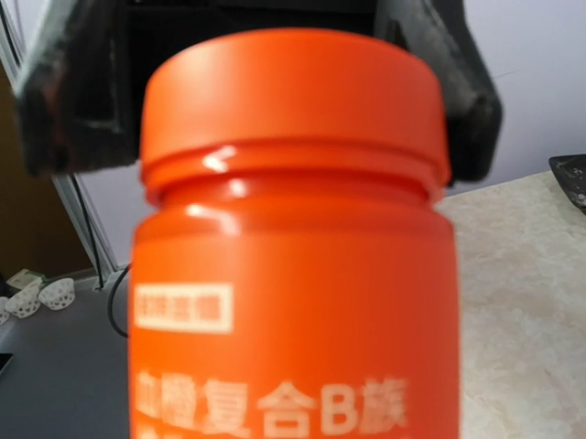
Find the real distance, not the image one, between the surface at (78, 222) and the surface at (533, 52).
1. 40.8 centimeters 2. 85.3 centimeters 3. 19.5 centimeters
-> 2. 85.3 centimeters
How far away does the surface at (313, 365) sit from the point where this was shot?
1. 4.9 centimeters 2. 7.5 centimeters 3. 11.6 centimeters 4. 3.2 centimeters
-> 1. 4.9 centimeters
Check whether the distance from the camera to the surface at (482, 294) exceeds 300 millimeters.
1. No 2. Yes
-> 2. Yes
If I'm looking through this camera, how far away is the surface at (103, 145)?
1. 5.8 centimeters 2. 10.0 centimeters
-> 2. 10.0 centimeters
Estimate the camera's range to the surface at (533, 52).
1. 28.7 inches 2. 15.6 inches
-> 1. 28.7 inches
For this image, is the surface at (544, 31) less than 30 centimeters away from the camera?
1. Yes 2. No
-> 2. No
